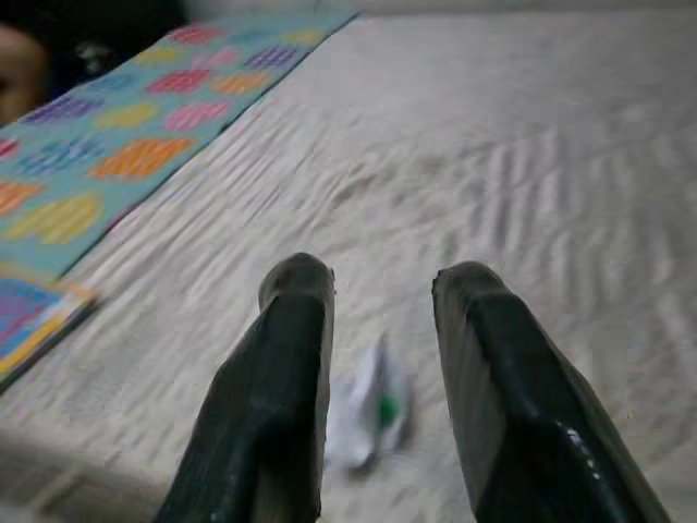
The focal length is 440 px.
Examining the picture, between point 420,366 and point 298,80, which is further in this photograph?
point 298,80

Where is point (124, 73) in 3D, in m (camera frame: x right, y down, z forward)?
(-0.528, -0.453, 1.066)

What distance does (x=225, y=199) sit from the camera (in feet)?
1.918

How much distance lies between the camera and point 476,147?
24.31 inches

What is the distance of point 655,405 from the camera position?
310 mm

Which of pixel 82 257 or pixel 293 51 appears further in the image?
pixel 293 51

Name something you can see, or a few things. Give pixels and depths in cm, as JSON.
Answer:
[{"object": "wrapper", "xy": [370, 420], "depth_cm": 30.7}]

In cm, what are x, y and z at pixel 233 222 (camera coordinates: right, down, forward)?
(-13.5, -4.7, 53.9)

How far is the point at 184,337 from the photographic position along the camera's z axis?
404mm

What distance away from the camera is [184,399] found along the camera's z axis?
35.3 cm

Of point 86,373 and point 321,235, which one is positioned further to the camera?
point 321,235

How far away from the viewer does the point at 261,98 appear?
0.860m

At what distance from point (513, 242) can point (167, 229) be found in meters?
0.402

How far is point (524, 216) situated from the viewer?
1.600 feet

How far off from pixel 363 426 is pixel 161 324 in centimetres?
22.4

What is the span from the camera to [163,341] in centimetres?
40.3

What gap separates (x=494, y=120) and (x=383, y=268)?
0.377 metres

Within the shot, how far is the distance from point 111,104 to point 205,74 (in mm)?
208
